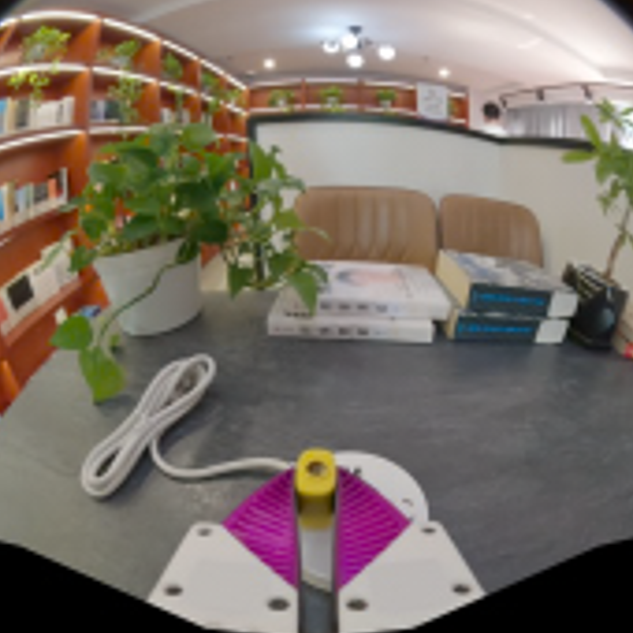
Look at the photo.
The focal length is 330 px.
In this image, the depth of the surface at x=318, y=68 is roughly 3.543 metres.
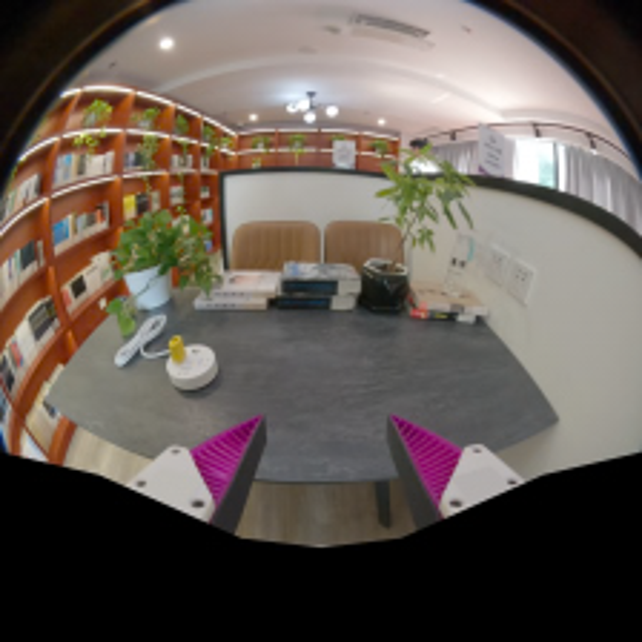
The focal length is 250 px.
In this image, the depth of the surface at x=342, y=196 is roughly 1.513 metres.
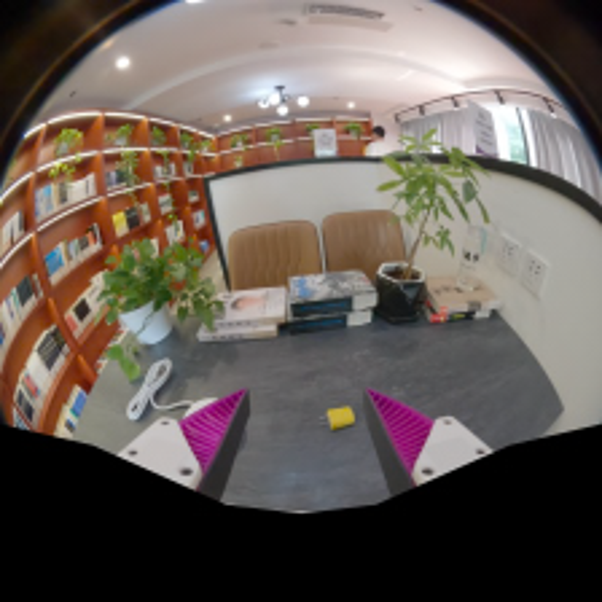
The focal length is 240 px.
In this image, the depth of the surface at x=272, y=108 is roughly 3.131 metres.
